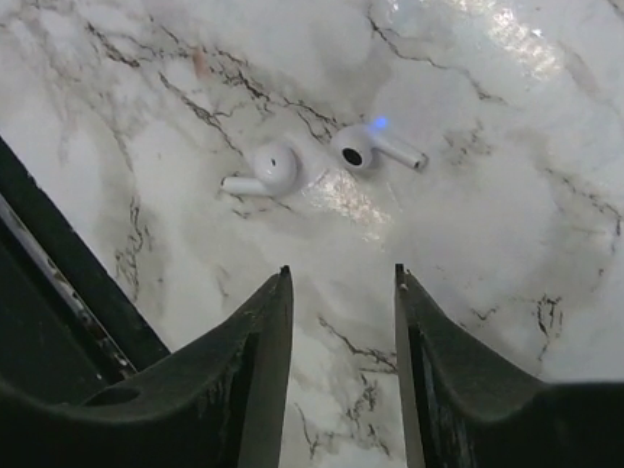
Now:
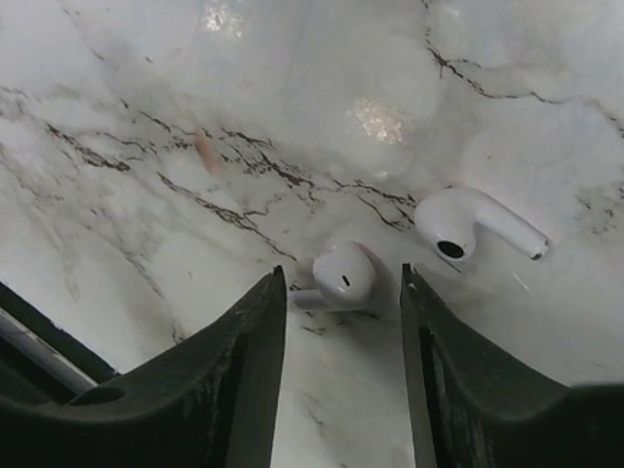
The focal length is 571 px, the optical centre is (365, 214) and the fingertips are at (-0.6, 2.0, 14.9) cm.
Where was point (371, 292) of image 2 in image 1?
[291, 188]
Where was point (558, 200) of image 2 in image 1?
[432, 137]
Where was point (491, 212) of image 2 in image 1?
[387, 139]
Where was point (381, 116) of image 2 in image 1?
[327, 58]
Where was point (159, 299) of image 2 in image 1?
[129, 172]
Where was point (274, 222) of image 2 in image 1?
[234, 123]
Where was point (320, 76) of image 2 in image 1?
[293, 23]
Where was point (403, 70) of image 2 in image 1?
[348, 28]
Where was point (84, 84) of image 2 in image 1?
out of view
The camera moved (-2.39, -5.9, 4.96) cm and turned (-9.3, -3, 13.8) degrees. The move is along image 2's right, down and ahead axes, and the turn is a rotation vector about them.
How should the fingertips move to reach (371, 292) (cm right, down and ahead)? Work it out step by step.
Same point in image 1: (291, 188)
Lens distortion: small
Without the rotation = (291, 188) rotated by (9.3, 3, -13.8) degrees = (305, 110)
Parallax in y = 110 - 292 = -182 px
Pixels from centre = 110 - 214 = -104 px
Depth = (focal length * move down - pixels from centre * move ahead) / parallax = (571 * (-5.9) - (-104) * 4.96) / (-182) = (-3368.9 - (-515.84)) / (-182) = -2853.06 / (-182) = 15.7 cm
Right of the camera = (x - centre x) * depth / focal length = (371 - 365) * 15.7 / 571 = 0.2 cm
Down from the camera = (y - centre y) * depth / focal length = (292 - 214) * 15.7 / 571 = 2.1 cm
Offset = (right, down, depth) - fingertips = (0.2, 2.1, 15.7) - (-0.6, 2.0, 14.9) = (0.8, 0.1, 0.8) cm
Is that point where the fingertips would close? yes
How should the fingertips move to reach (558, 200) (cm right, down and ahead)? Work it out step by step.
Same point in image 1: (432, 137)
Lens distortion: small
Without the rotation = (432, 137) rotated by (9.3, 3, -13.8) degrees = (433, 21)
Parallax in y = 21 - 200 = -179 px
Pixels from centre = 21 - 214 = -193 px
Depth = (focal length * move down - pixels from centre * move ahead) / parallax = (571 * (-5.9) - (-193) * 4.96) / (-179) = (-3368.9 - (-957.28)) / (-179) = -2411.62 / (-179) = 13.5 cm
Right of the camera = (x - centre x) * depth / focal length = (558 - 365) * 13.5 / 571 = 4.6 cm
Down from the camera = (y - centre y) * depth / focal length = (200 - 214) * 13.5 / 571 = -0.3 cm
Offset = (right, down, depth) - fingertips = (4.6, -0.3, 13.5) - (-0.6, 2.0, 14.9) = (5.2, -2.3, -1.4) cm
Is that point where the fingertips would close? no
